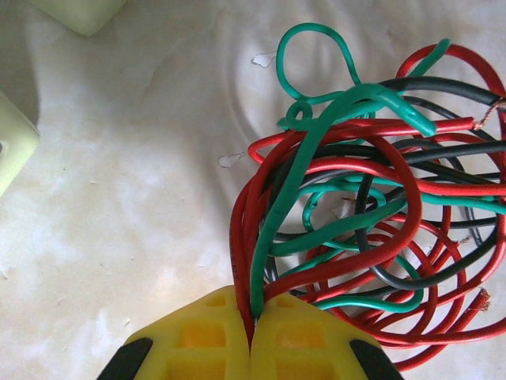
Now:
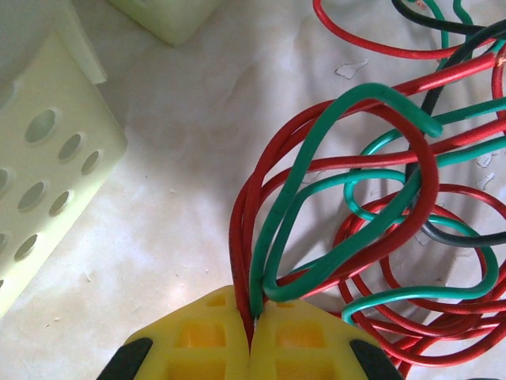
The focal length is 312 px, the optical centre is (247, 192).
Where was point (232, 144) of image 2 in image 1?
[152, 133]
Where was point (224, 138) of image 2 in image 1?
[143, 128]
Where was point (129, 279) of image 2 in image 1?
[50, 272]
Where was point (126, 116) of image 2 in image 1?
[39, 109]
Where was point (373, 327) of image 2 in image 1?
hidden
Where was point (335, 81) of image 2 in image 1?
[252, 70]
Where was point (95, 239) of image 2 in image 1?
[10, 235]
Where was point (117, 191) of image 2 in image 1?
[33, 186]
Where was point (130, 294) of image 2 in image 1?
[52, 288]
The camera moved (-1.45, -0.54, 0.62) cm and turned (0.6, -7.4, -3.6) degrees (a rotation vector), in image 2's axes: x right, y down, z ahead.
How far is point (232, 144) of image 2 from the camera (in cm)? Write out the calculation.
Match in image 1: (152, 133)
Lens distortion: small
Without the rotation = (152, 133) rotated by (-0.6, 7.4, 3.6) degrees = (198, 134)
Disparity in x = 198 - 232 = -34 px
Pixels from centre = 198 - 247 = -49 px
Depth = (focal length * move right - pixels from centre * move ahead) / disparity = (312 * (-1.45) - (-49) * 0.62) / (-34) = (-452.4 - (-30.38)) / (-34) = -422.02 / (-34) = 12.4 cm
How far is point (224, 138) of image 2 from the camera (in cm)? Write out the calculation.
Match in image 1: (143, 128)
Lens distortion: small
Without the rotation = (143, 128) rotated by (-0.6, 7.4, 3.6) degrees = (190, 128)
Disparity in x = 190 - 224 = -34 px
Pixels from centre = 190 - 247 = -57 px
Depth = (focal length * move right - pixels from centre * move ahead) / disparity = (312 * (-1.45) - (-57) * 0.62) / (-34) = (-452.4 - (-35.34)) / (-34) = -417.06 / (-34) = 12.3 cm
